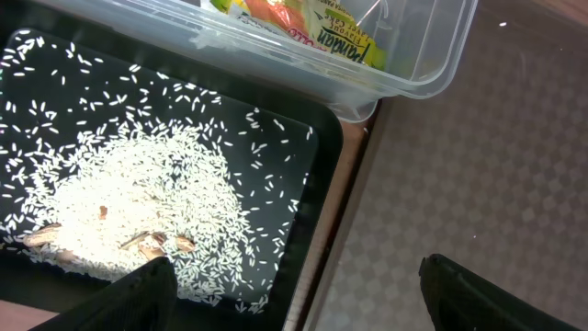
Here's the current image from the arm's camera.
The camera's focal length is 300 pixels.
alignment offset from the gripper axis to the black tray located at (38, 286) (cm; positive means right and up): (-19, -10)
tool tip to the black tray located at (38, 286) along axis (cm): 8
